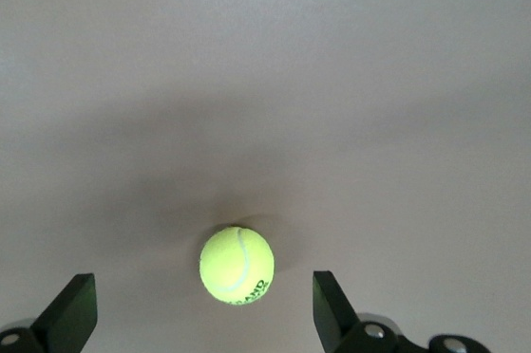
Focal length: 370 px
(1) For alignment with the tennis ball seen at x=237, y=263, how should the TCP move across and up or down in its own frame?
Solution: right by 1.8 cm, down by 5.5 cm
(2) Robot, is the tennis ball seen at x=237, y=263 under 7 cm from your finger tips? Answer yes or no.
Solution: no
